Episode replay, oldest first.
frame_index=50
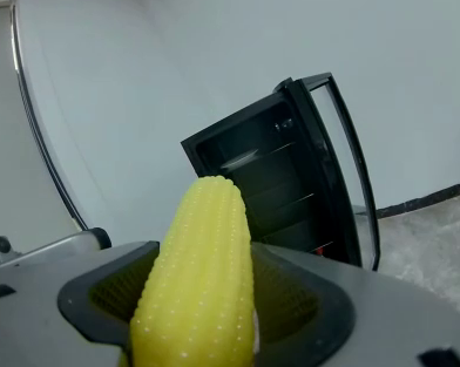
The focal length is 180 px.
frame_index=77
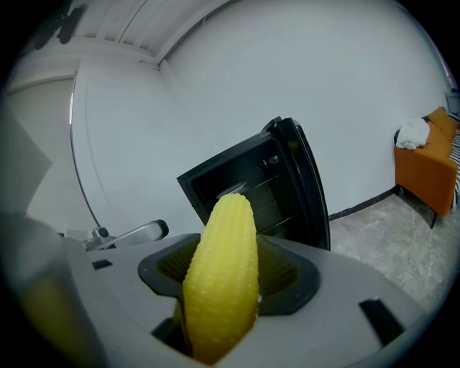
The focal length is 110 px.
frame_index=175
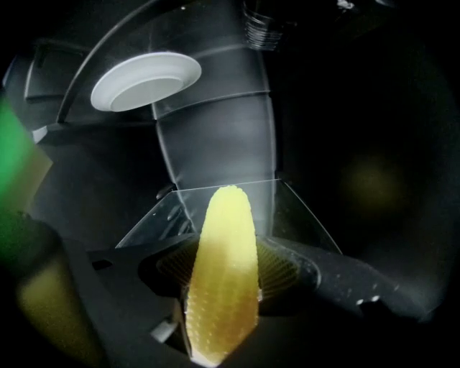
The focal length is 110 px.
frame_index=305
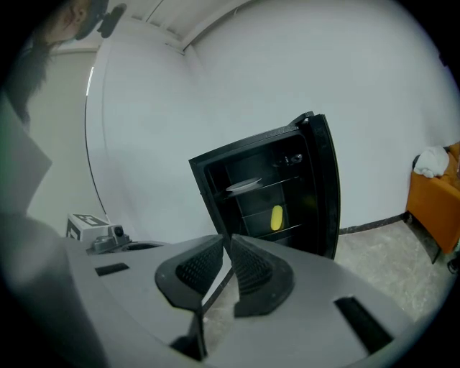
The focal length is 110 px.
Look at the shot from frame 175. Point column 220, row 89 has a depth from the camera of 197 mm.
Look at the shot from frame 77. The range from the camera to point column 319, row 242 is 349 mm.
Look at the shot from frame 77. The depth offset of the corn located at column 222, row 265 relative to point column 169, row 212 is -571 mm.
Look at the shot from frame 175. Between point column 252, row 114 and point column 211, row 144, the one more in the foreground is point column 252, row 114.
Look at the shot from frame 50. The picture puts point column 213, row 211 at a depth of 126 mm.
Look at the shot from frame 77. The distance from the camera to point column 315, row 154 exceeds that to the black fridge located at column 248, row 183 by 183 mm.
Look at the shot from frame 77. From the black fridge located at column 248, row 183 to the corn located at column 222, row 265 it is 498 mm.
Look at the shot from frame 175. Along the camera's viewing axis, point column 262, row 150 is 247 mm out.
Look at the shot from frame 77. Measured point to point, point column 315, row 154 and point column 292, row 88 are 575 mm apart.
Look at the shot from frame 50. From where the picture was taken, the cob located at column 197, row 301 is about 87 mm away.
